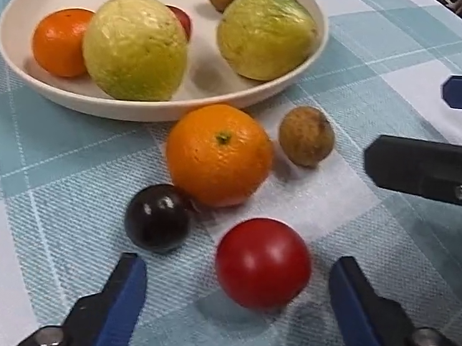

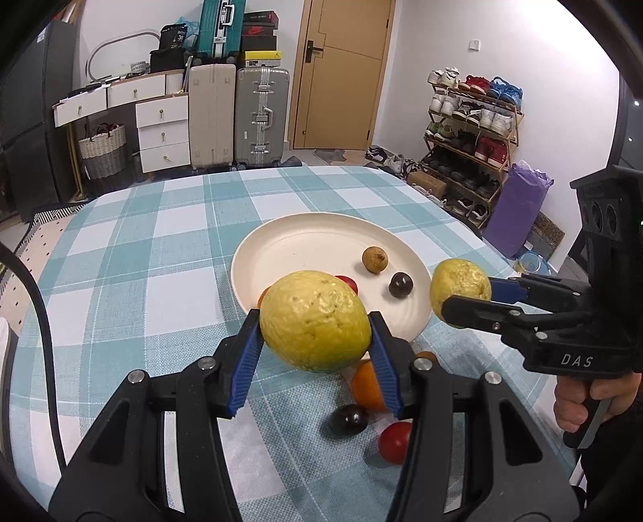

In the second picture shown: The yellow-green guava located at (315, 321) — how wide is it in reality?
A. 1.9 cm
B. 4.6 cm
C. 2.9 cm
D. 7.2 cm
B.

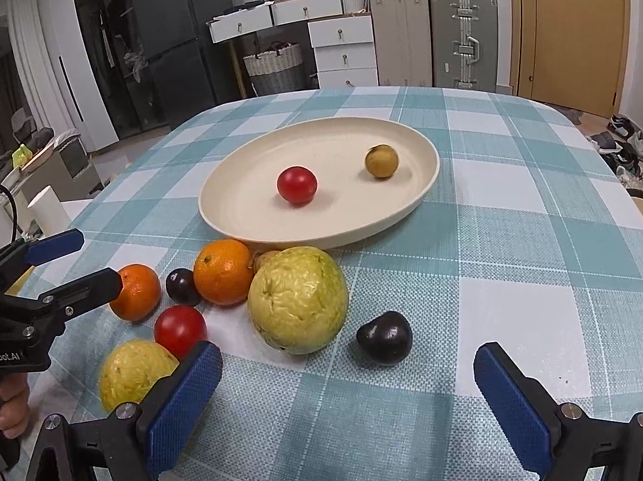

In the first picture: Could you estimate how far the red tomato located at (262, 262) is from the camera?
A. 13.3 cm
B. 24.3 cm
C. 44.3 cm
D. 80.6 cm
A.

